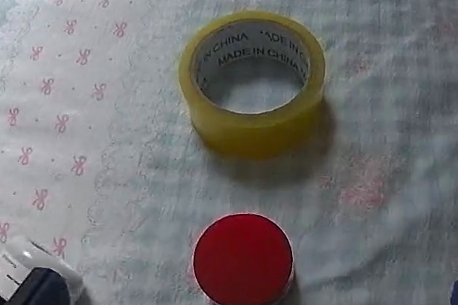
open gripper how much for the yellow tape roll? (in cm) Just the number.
9.0
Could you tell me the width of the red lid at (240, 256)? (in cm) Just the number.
5.3
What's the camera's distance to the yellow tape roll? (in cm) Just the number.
31.9
